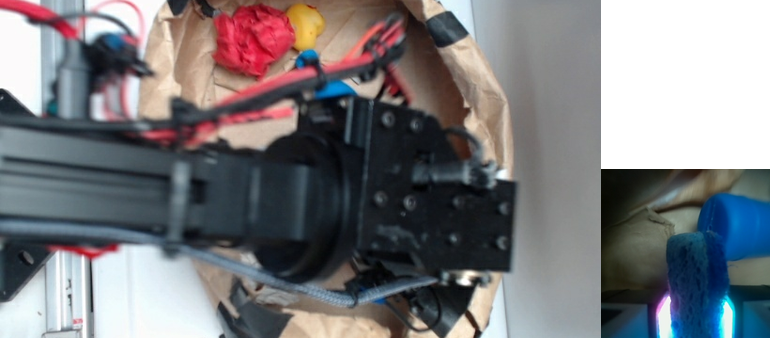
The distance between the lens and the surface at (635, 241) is 8.6 centimetres.
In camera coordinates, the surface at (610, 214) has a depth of 7.9 centimetres.
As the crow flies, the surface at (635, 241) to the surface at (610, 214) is 2.5 centimetres.
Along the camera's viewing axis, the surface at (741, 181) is 9.1 centimetres out.
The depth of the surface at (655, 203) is 7.9 centimetres.
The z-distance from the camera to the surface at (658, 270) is 9.1 centimetres.
